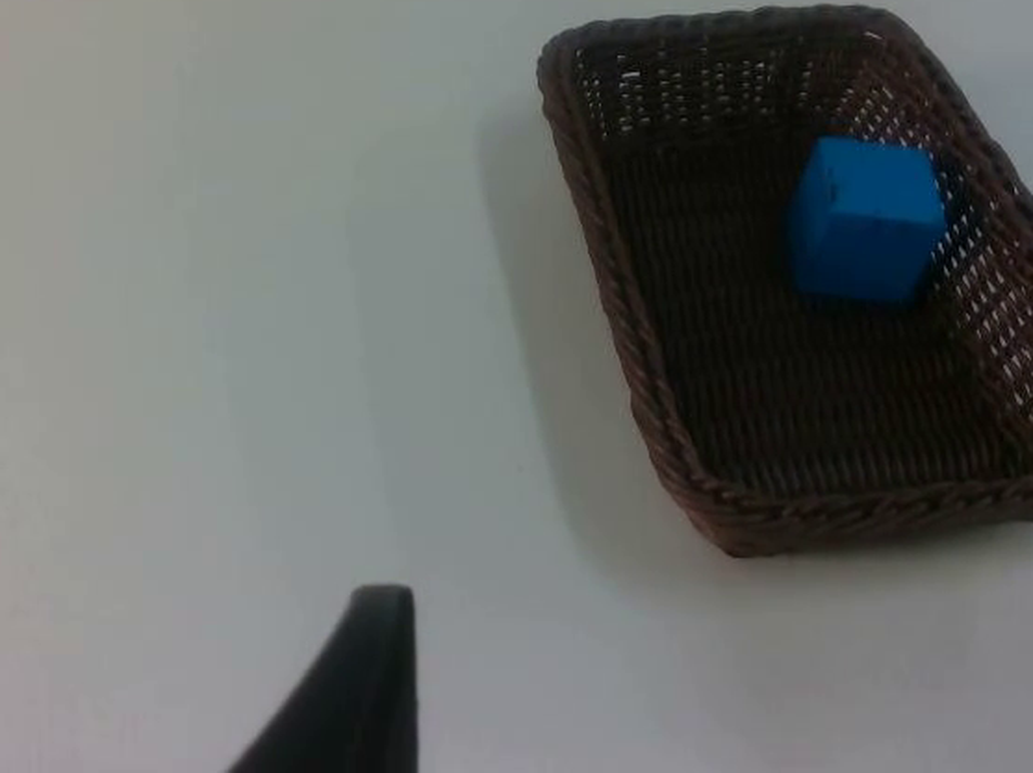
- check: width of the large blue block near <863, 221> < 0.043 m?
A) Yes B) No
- B)
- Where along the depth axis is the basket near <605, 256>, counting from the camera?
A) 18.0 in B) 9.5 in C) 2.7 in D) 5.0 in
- A)
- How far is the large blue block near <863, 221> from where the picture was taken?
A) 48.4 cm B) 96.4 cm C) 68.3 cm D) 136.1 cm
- A)
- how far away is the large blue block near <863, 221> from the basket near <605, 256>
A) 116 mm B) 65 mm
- A)
